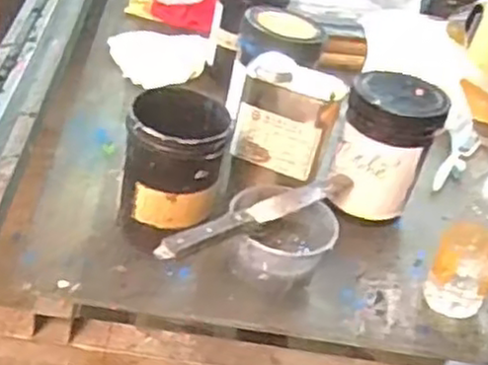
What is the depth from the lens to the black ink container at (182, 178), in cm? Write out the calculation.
Opposite edges: (164, 86), (149, 251)
Real size across the line of sight ≈ 18.4 cm
Size in pixels = √((164 - 149)² + (251 - 86)²) = 166 px
Focal length ≈ 720 px
Distance from the camera = focal length × real size / size in pixels = 720 × 18.4 / 166 = 79.8 cm
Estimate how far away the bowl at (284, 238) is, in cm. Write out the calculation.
Opposite edges: (235, 238), (338, 238)
Real size across the line of sight ≈ 11.5 cm
Size in pixels = 338 - 235 = 103 px
Distance from the camera = focal length × real size / size in pixels = 720 × 11.5 / 103 = 80.4 cm
